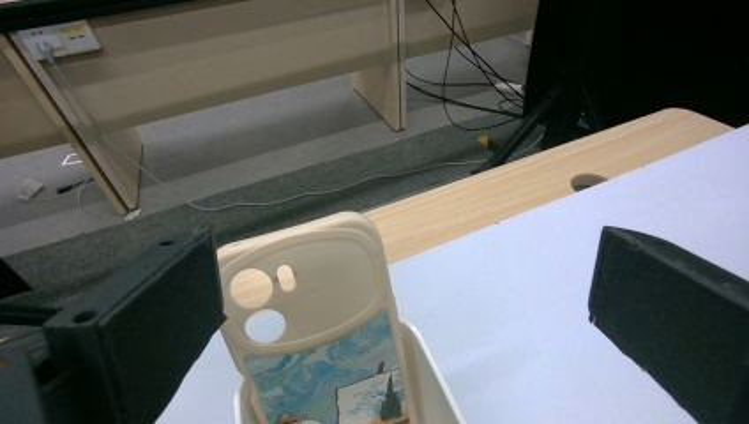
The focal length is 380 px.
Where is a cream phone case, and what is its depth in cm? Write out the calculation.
Location: (310, 310)
Edge pixels: (229, 350), (396, 312)
Span in the image = √((396 − 229)² + (350 − 312)²) = 171 px
Real span ≈ 8.2 cm
Distance from the camera = focal length × real span ÷ span in the image = 380 × 8.2 ÷ 171 = 18.2 cm
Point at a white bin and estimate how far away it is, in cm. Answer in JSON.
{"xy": [433, 382], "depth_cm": 19.4}
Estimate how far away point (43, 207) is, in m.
1.597
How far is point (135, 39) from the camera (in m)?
1.200
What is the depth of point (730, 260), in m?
0.336
